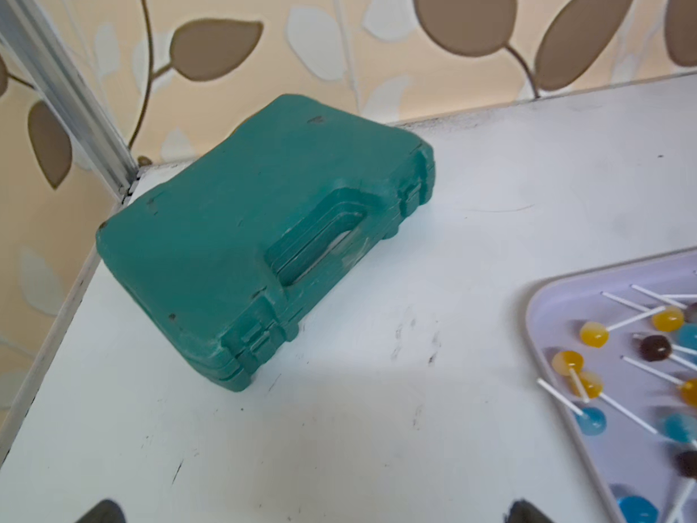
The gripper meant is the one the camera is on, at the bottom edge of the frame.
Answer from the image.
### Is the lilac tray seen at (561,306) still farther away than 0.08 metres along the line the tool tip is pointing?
yes

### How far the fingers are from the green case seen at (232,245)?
0.212 metres

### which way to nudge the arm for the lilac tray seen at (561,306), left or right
right

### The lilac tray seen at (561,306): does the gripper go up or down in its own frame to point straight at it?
down

